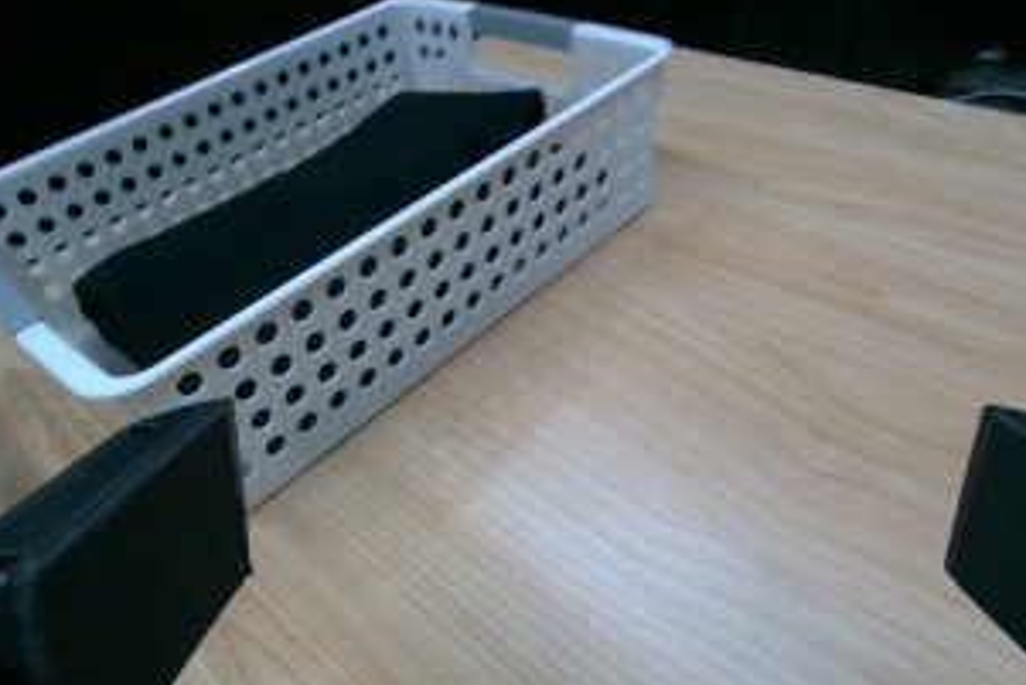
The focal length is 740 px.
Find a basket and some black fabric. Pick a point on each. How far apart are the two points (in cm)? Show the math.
Basket: at (328, 349), depth: about 27.7 cm
Black fabric: at (182, 281), depth: about 34.4 cm
Offset in the image plane: about 9.3 cm
Depth offset = 34.4 - 27.7 = 6.7 cm
Total distance = sqrt(offset in the image plane^2 + depth offset^2) = sqrt(9.3^2 + 6.7^2) = 11.5 cm
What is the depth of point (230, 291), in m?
0.334
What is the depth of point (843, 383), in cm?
29.5
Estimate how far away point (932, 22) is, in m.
1.605
